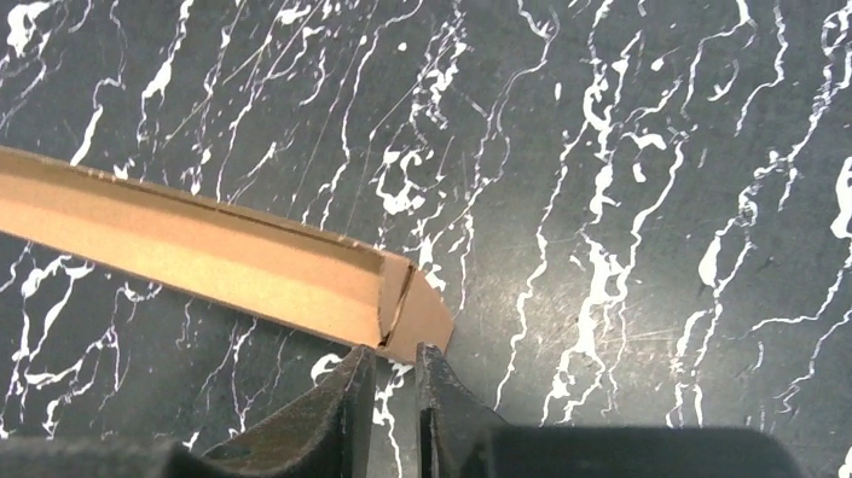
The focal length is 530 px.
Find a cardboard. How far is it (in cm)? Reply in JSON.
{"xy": [299, 274], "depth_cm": 17.8}
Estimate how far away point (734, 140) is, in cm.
29.6
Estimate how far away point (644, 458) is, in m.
0.032
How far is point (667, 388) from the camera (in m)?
0.285
